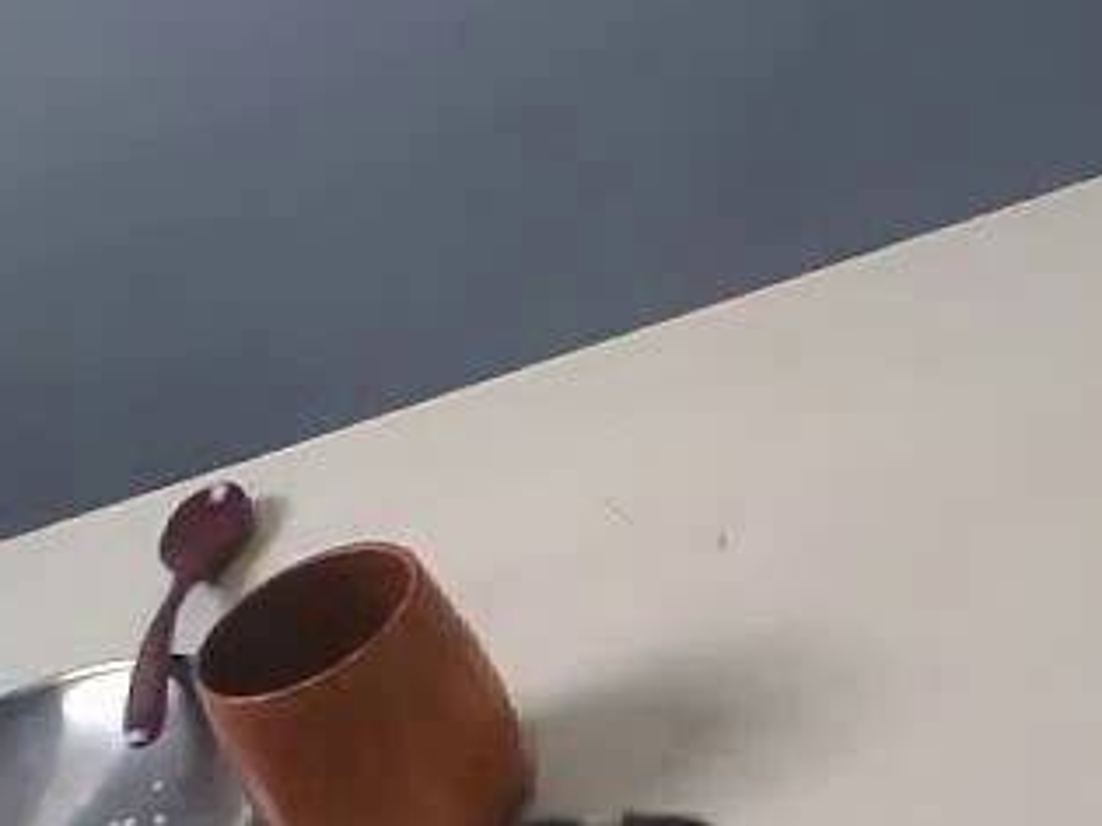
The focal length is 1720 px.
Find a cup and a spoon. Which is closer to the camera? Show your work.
Cup: at (348, 691), depth ≈ 42.4 cm
Spoon: at (218, 519), depth ≈ 69.0 cm
Compare the depths: 42.4 < 69.0
Closer: cup
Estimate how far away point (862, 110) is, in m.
0.906
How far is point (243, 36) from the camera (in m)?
0.905
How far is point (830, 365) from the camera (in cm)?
62.6
